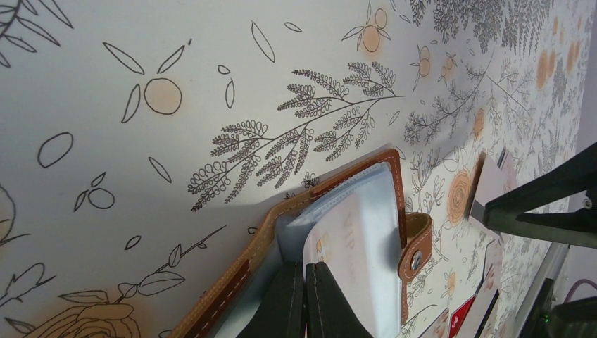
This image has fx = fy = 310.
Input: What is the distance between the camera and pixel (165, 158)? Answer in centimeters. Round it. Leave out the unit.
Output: 8
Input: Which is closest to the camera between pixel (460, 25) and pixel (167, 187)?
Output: pixel (167, 187)
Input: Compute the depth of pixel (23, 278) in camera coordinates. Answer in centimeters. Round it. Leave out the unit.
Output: 6
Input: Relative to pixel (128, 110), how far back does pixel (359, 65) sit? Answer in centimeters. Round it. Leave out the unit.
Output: 5
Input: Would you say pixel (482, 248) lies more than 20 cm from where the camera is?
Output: Yep.
